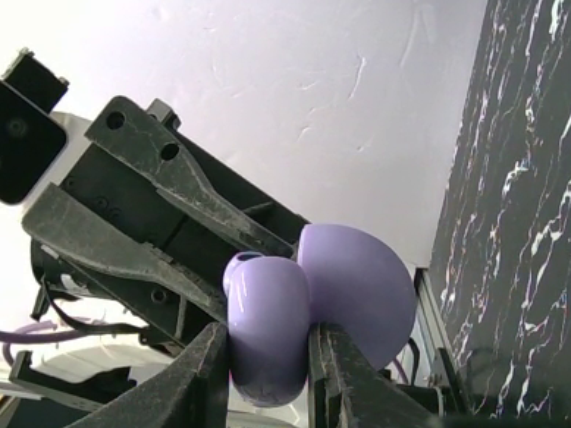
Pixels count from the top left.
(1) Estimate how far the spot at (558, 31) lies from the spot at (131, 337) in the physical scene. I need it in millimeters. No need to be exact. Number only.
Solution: 410
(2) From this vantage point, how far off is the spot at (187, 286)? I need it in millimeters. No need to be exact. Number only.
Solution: 174
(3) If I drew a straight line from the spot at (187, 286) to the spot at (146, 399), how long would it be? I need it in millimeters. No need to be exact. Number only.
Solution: 85
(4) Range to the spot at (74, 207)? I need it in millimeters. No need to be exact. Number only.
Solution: 223
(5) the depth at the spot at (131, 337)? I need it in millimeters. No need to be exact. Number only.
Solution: 411
